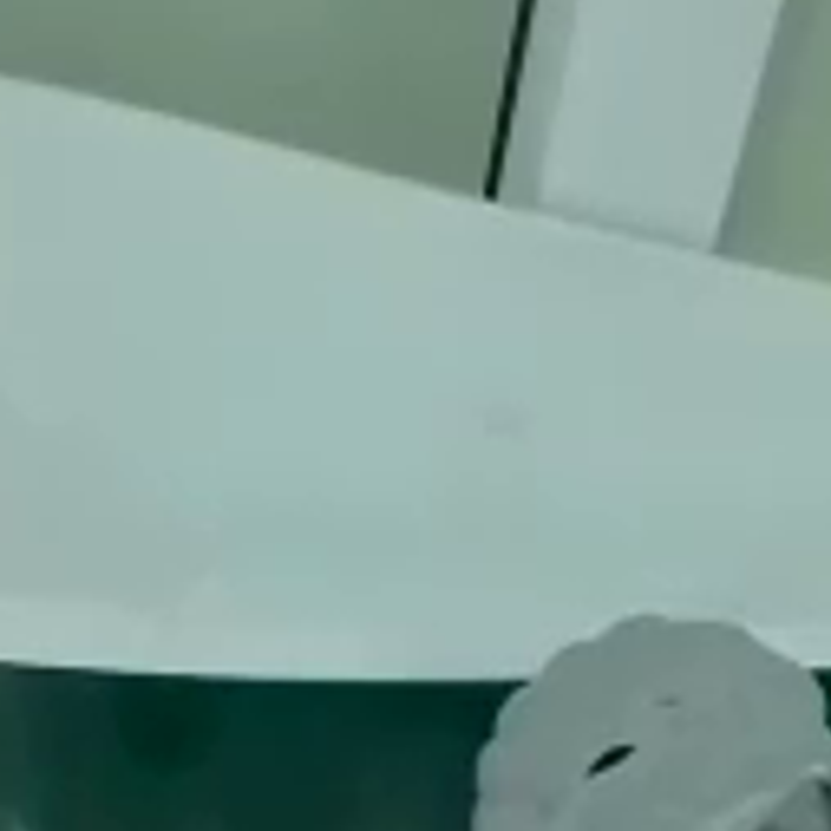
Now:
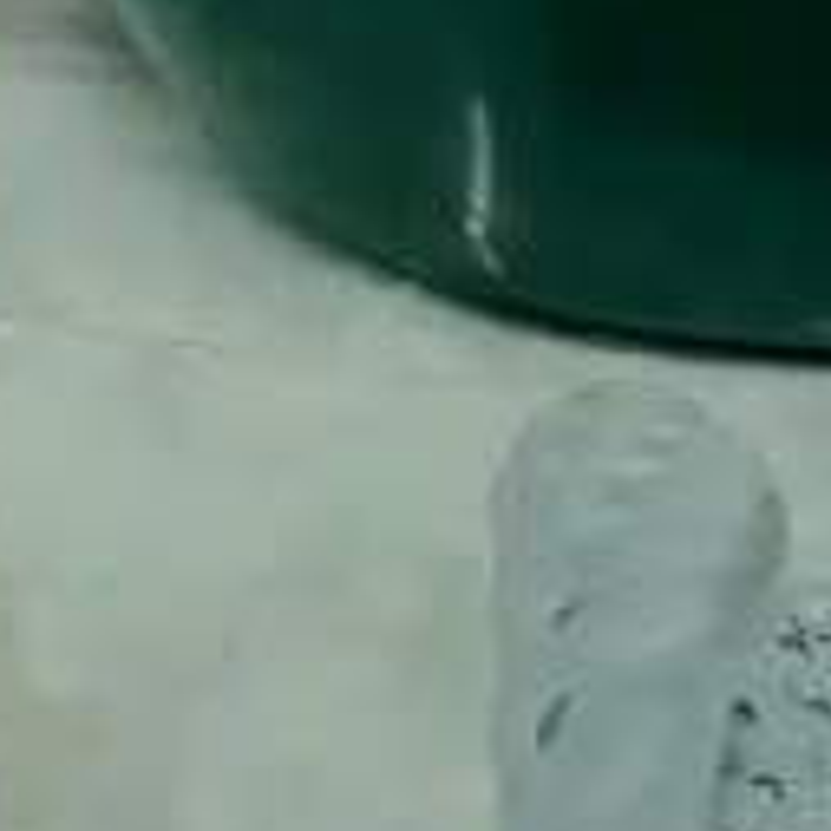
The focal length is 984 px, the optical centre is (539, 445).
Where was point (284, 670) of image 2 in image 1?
out of view
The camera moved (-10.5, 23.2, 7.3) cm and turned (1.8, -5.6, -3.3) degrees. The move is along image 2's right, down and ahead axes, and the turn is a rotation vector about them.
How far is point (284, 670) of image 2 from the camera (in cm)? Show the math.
Same point in image 1: out of view, so can't triangulate
Estimated depth ≈ 25.9 cm
